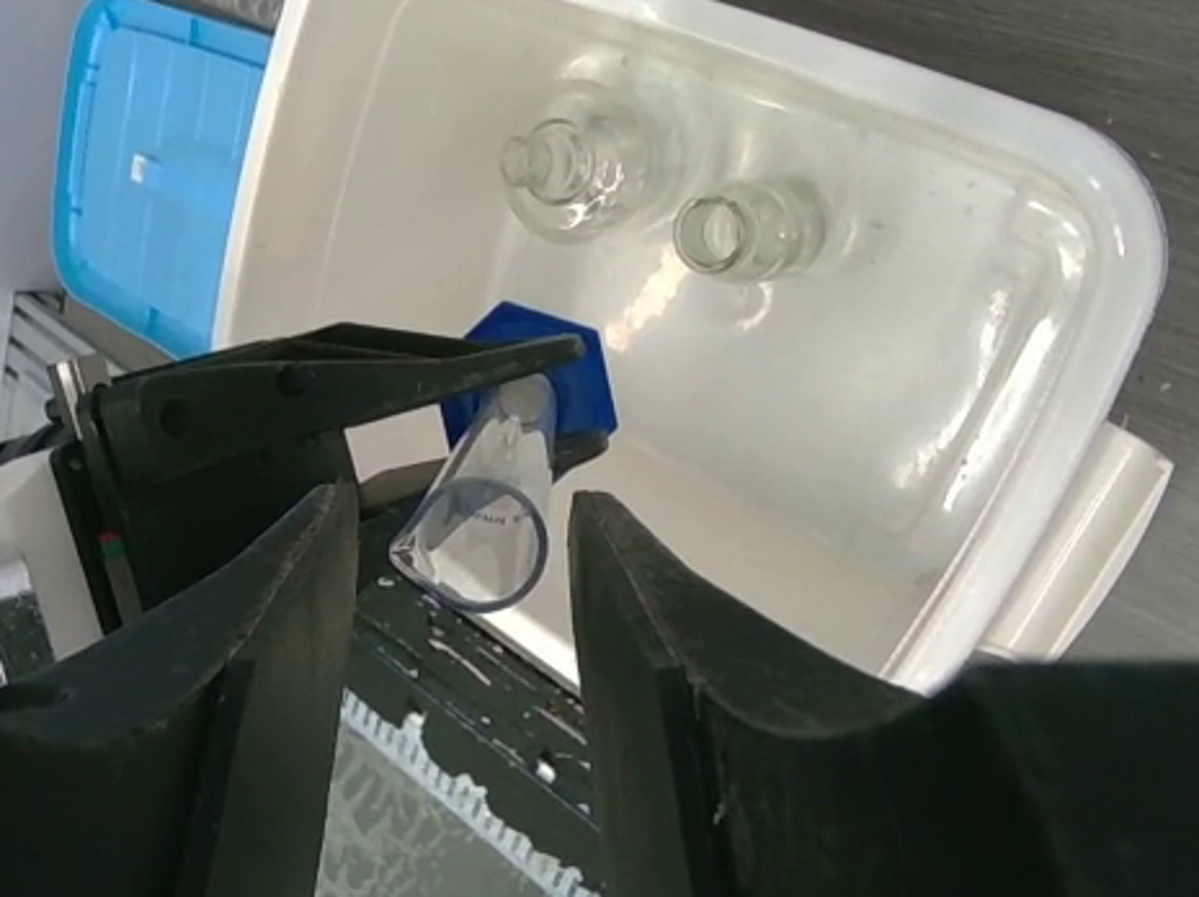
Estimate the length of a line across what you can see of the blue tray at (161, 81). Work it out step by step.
Actual span ≈ 24.4 cm
Edge pixels: (116, 321), (178, 10)
Apparent span = √((178 - 116)² + (321 - 10)²) = 317 px
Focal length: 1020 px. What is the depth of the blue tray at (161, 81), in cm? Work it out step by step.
Distance from the camera = focal length × actual span / apparent span = 1020 × 24.4 / 317 = 78.5 cm
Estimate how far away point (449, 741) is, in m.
0.65
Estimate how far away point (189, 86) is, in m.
0.71
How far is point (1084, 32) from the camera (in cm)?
40.0
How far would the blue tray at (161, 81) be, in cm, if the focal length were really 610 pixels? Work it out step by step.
Distance from the camera = focal length × actual span / apparent span = 610 × 24.4 / 317 = 47.0 cm
